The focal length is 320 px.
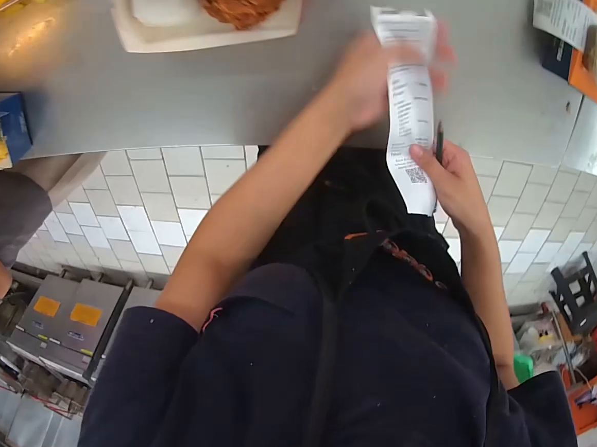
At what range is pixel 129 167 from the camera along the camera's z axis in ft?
4.671

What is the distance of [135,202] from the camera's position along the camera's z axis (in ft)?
5.185

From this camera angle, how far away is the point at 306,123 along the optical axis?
0.927 feet

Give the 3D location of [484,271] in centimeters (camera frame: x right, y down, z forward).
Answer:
(20.7, 5.3, 30.4)

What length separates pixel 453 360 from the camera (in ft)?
0.638

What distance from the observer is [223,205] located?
316mm

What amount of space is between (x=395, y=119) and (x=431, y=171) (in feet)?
0.235

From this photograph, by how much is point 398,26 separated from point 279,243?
0.913 feet

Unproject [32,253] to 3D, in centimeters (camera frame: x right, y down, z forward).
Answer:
(-226.1, 27.9, 200.1)

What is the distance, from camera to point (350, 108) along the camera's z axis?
10.95 inches

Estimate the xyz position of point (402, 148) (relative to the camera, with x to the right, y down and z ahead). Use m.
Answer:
(0.112, -0.079, 0.320)

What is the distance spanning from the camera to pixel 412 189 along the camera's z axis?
0.308 m

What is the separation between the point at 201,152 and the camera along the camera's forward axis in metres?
1.352

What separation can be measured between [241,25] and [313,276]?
0.845 feet

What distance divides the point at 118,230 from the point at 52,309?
92.6 centimetres

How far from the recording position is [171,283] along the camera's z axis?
0.976 feet

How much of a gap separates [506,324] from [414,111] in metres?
0.271
